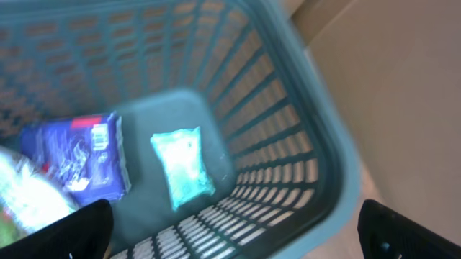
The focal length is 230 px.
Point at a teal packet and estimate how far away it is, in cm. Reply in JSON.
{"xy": [176, 144], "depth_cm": 42.2}
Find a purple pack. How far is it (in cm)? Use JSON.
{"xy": [73, 146], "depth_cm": 33.0}
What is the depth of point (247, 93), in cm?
34.2
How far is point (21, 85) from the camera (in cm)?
26.8
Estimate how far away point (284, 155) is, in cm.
31.2
